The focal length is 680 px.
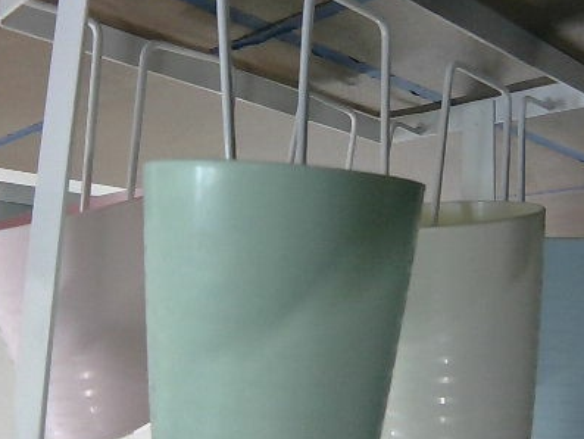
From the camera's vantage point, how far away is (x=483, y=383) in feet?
0.706

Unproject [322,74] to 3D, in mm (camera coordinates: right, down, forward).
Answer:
(15, -71, 333)

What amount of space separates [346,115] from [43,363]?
23.8cm

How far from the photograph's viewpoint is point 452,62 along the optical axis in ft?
0.913

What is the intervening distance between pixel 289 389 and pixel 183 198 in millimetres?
50

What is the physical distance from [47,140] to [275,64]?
0.472ft

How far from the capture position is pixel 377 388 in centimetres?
17.1

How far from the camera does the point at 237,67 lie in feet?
1.078

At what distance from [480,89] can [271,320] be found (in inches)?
9.19

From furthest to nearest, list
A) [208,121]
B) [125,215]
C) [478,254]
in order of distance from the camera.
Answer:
[208,121]
[125,215]
[478,254]

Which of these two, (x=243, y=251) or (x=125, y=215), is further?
(x=125, y=215)

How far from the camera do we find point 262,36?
287 millimetres

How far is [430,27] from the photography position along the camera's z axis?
271 millimetres

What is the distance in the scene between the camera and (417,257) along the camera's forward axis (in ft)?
0.679

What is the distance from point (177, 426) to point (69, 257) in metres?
0.088

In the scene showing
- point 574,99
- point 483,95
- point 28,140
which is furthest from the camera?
point 28,140

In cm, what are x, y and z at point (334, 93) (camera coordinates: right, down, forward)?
(2.3, -6.7, 36.0)

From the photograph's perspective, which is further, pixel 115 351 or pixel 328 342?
pixel 115 351

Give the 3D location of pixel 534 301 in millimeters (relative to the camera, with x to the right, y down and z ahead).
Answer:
(80, 27, 225)

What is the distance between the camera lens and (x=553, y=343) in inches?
10.10

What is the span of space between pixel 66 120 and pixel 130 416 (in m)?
0.113

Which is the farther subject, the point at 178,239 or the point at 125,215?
the point at 125,215

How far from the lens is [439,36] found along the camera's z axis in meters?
0.279
